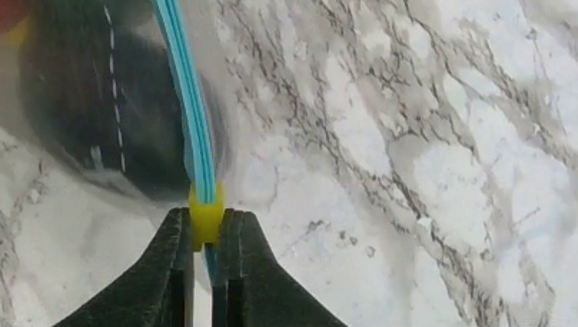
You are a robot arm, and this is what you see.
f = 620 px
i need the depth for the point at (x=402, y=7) 36.8 cm
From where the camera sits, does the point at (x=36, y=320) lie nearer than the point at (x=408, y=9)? yes
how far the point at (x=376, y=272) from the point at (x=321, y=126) 8.9 cm
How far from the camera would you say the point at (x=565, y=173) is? 39.0 cm
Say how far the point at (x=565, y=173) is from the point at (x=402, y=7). 14.2 cm
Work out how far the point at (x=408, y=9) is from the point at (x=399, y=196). 11.0 cm
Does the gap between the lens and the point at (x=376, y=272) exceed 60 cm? no
